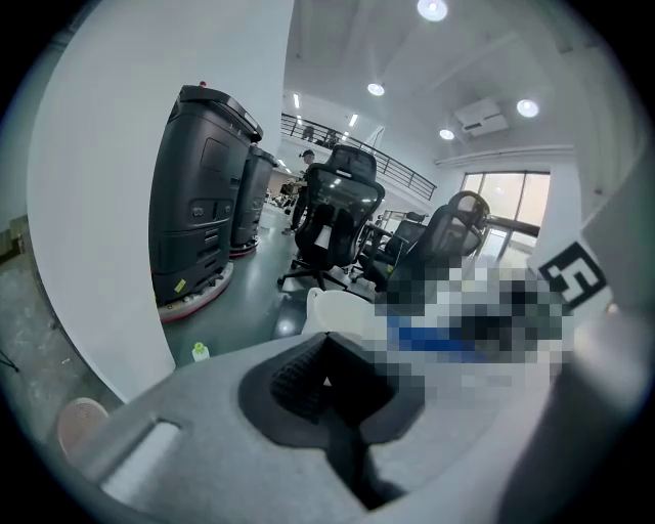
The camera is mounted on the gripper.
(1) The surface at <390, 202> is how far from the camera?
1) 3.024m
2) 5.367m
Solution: 2)
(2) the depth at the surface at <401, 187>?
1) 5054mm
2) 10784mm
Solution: 1)
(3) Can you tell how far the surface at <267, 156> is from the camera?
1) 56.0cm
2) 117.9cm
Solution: 2)
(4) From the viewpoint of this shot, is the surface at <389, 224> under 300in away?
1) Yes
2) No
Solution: 1)
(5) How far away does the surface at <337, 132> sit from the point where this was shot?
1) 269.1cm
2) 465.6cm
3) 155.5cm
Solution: 2)
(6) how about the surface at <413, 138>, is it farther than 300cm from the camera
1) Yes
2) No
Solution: 1)
